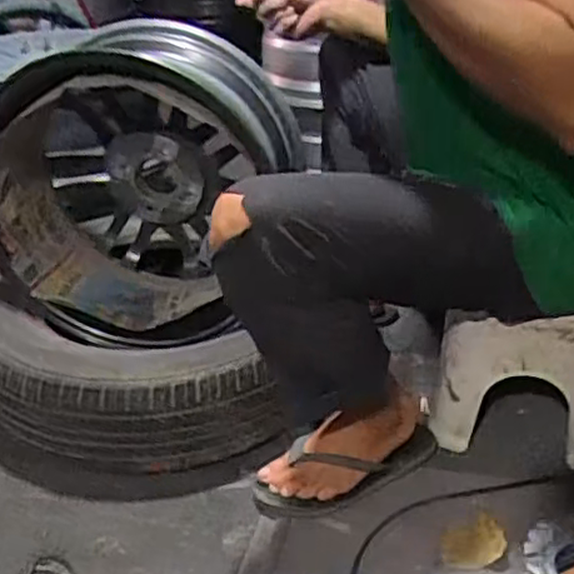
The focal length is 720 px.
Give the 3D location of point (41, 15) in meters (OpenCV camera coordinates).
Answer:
(-0.494, -0.547, 1.493)

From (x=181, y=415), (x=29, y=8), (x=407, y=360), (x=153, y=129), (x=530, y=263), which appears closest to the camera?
(x=530, y=263)

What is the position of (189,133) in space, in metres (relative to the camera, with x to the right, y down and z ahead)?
(-0.134, -0.212, 1.010)

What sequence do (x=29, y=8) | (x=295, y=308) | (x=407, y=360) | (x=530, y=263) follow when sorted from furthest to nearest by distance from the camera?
(x=29, y=8)
(x=407, y=360)
(x=530, y=263)
(x=295, y=308)

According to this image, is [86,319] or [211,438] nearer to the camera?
[211,438]

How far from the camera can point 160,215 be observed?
108.5cm

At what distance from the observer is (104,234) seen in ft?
3.844

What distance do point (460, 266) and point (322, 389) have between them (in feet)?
0.666

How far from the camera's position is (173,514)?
913mm

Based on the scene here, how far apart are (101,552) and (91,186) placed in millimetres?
543

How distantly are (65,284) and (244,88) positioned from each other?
372 mm

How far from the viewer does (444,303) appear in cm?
82.8

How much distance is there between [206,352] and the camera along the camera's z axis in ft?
3.001

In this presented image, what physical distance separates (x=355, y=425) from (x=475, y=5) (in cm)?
51.8

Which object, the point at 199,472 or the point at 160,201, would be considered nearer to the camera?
the point at 199,472

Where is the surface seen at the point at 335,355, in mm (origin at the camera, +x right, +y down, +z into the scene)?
(52, 74, 769)

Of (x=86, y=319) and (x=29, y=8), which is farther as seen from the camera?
(x=29, y=8)

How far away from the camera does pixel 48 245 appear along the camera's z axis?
1.046 metres

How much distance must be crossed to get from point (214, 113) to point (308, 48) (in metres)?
0.741

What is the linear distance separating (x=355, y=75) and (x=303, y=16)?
4.58 inches

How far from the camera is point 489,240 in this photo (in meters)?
0.749

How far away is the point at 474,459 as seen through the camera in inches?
37.81

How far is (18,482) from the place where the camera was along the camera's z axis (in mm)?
946
